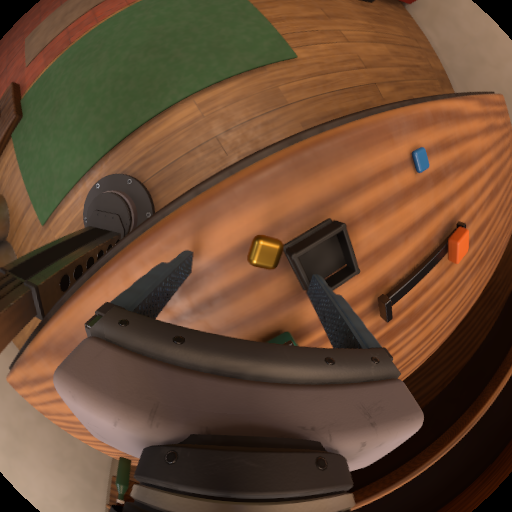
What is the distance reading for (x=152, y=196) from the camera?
962 millimetres

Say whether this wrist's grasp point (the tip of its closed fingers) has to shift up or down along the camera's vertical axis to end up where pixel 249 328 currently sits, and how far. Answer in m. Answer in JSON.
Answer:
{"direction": "down", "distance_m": 0.081}

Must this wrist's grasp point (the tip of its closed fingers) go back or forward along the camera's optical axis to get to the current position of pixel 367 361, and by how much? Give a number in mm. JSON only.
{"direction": "back", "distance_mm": 138}

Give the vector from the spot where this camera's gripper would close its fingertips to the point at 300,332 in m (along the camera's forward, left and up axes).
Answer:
(0.077, -0.071, -0.097)

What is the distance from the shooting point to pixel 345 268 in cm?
23.3

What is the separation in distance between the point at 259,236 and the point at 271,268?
0.031m

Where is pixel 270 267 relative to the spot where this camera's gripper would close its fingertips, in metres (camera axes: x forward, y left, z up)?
(-0.029, -0.017, 0.008)

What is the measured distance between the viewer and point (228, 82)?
2.677 ft

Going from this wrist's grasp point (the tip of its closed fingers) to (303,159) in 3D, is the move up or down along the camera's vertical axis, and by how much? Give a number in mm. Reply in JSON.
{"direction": "up", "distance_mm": 126}

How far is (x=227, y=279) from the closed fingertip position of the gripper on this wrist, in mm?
41

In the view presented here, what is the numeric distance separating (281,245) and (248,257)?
0.101 ft

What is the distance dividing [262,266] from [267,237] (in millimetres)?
26

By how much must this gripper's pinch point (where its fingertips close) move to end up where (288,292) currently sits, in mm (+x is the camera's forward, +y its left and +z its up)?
(48, -46, -29)

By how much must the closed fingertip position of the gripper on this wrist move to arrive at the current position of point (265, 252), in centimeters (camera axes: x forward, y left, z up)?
(-3.6, -1.2, 2.1)

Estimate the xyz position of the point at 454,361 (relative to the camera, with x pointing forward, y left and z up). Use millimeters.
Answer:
(869, -1560, -829)

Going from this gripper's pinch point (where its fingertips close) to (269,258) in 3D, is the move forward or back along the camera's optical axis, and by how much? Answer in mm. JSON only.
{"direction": "back", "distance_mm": 33}

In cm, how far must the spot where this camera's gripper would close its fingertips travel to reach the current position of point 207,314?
9.0

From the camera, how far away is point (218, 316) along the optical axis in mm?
250

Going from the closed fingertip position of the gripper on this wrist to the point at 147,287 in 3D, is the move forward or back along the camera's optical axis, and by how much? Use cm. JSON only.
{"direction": "back", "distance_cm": 9.5}

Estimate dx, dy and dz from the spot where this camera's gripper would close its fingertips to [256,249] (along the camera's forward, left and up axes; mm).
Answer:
(-37, -5, 24)
